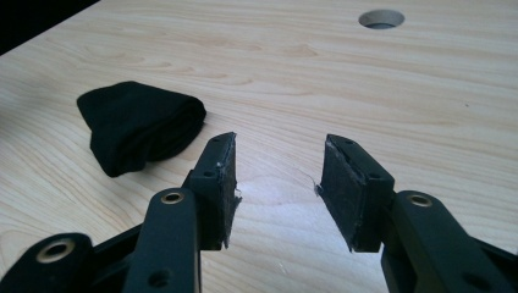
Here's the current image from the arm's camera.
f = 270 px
<question>Planning a pinch grasp: is the cloth near (141, 125) narrower than the 1 inch finger gap?</question>
<answer>no</answer>
<question>Distance of the cloth near (141, 125) from the lens?</question>
<answer>It's roughly 7.6 inches from the lens.</answer>
